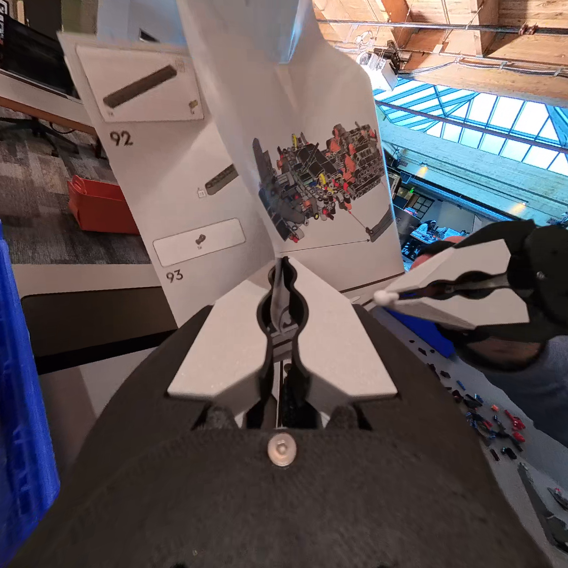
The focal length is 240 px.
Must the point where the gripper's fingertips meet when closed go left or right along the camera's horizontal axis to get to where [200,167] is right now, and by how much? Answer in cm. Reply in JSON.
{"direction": "left", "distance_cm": 5.3}

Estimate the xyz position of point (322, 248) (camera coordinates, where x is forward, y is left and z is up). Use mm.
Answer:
(179, -29, 26)

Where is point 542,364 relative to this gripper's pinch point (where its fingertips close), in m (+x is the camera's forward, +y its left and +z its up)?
(0.104, -0.277, -0.102)

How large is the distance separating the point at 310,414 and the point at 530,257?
255 mm

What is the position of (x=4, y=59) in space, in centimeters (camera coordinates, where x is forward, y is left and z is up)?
(197.5, 231.6, 186.2)

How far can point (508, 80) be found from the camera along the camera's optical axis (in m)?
3.184

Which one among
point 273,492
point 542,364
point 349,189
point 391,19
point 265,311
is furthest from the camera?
point 391,19

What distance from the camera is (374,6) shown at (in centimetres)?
368.1

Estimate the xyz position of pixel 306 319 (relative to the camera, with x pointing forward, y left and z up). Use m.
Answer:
(0.089, -0.008, -0.013)

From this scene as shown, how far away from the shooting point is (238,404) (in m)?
0.069

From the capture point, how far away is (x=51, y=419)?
191 mm

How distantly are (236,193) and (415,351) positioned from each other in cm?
58.4

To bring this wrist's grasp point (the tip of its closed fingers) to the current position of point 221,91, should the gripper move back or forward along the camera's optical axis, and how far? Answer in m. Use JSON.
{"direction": "back", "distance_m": 0.051}

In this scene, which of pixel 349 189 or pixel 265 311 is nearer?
pixel 265 311

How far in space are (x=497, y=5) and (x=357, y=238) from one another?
4864mm

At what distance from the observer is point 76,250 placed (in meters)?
1.501

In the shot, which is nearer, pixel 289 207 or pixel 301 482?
pixel 301 482

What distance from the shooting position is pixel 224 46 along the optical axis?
120 millimetres

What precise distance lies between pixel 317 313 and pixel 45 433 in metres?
0.134

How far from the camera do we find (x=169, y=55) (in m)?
0.131

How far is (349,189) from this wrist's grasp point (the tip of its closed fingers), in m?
0.094

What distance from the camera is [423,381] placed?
0.218 ft

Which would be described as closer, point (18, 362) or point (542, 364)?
point (18, 362)

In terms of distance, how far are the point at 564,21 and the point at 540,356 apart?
477.6 cm

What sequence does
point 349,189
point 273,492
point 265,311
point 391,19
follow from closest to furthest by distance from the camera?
point 273,492
point 265,311
point 349,189
point 391,19

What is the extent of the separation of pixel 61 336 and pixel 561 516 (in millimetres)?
689

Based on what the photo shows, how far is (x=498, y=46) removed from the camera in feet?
10.481
